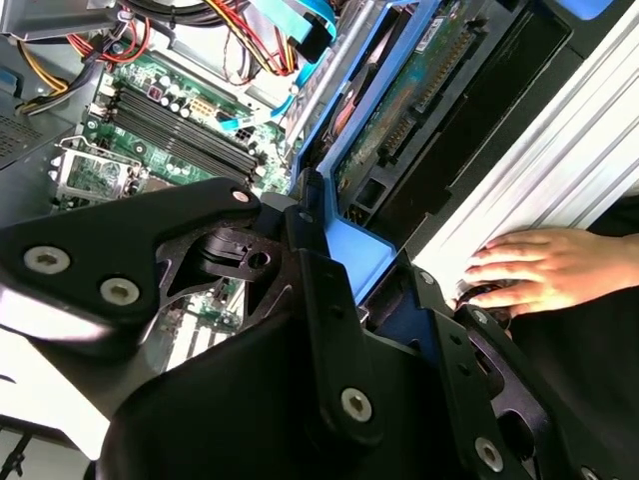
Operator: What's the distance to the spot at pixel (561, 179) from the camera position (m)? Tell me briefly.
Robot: About 0.423 m.
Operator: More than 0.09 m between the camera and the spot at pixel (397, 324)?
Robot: yes
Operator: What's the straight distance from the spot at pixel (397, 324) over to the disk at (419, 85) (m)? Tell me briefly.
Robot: Around 0.075 m, point to point.
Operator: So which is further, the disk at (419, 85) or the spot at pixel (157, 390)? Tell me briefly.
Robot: The disk at (419, 85) is further away.
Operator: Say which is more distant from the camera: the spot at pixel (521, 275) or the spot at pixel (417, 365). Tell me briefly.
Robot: The spot at pixel (521, 275), by depth.
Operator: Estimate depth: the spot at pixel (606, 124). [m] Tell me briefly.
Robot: Approximately 0.393 m.
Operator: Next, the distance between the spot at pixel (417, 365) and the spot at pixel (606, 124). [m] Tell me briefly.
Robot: Around 0.429 m, point to point.
